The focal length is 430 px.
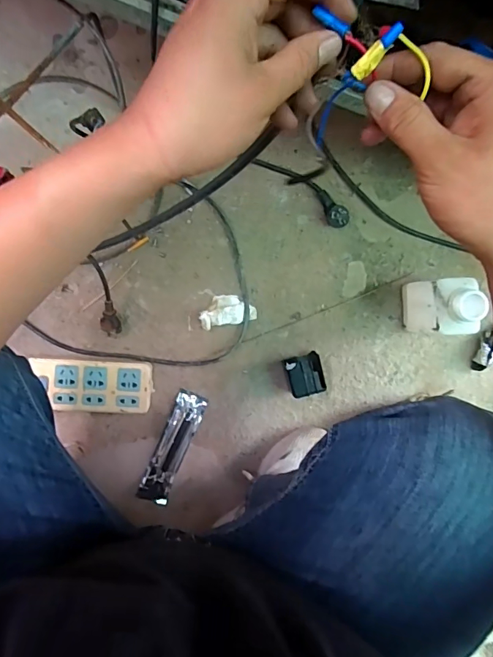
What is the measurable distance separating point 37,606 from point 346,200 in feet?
2.123

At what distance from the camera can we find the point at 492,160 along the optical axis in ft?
0.752

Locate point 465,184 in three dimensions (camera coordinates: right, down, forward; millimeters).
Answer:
(119, -79, 239)

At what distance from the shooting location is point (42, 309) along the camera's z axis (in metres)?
0.657

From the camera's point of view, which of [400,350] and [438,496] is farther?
[400,350]

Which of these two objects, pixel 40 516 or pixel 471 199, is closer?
pixel 471 199

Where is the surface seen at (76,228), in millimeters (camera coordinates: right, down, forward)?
(-97, -57, 243)

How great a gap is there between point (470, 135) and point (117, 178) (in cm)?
19.4

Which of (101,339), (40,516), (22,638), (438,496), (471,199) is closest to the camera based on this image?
(22,638)

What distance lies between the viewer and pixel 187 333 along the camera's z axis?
27.13 inches

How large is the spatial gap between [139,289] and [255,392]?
9.77 inches

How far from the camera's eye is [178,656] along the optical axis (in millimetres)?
211

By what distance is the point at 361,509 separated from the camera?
0.337 metres

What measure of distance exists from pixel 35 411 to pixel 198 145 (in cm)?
28.3

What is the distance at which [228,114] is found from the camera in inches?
8.82

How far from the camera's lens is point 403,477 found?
0.323 m

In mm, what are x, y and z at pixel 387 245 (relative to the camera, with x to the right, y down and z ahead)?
(230, -137, 716)

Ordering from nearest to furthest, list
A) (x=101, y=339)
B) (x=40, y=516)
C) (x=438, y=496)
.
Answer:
(x=438, y=496)
(x=40, y=516)
(x=101, y=339)

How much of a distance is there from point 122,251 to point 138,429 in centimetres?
28.1

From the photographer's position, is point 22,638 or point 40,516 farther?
point 40,516

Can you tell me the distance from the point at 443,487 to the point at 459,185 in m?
0.201

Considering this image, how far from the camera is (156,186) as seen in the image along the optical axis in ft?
0.766

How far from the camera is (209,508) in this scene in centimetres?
71.0
